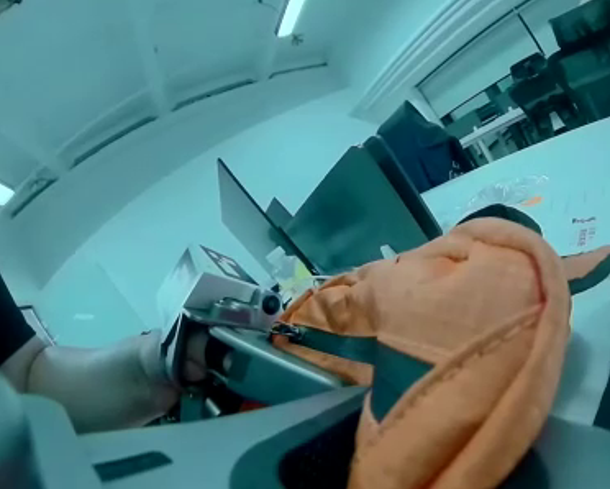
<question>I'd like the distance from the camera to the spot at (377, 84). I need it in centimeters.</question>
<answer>277 cm</answer>
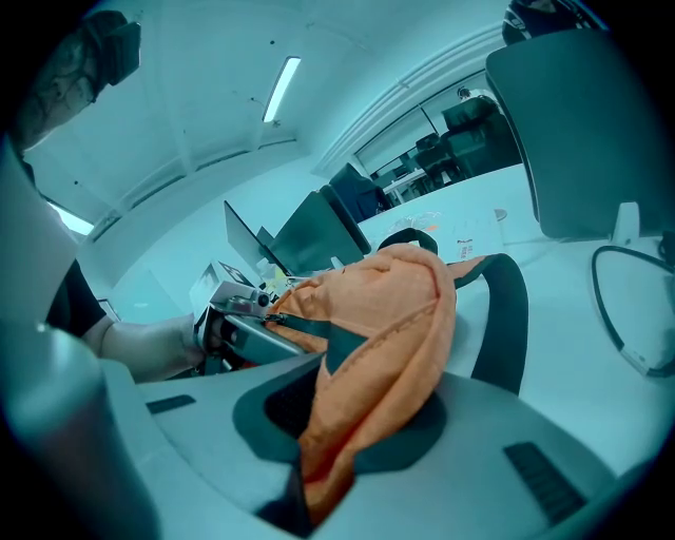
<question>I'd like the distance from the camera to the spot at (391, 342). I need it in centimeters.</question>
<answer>7 cm</answer>
